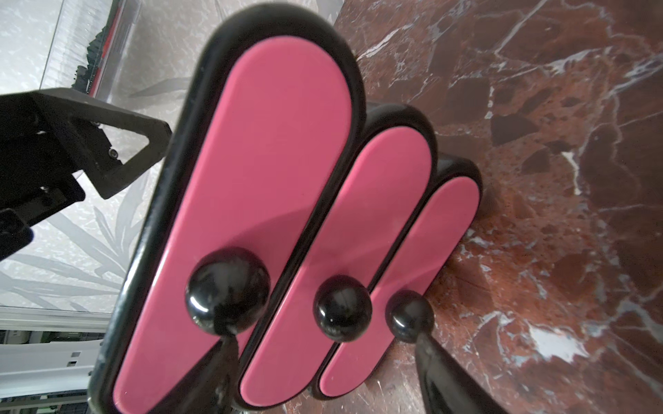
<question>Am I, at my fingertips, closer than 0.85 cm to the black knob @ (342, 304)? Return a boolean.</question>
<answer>False</answer>
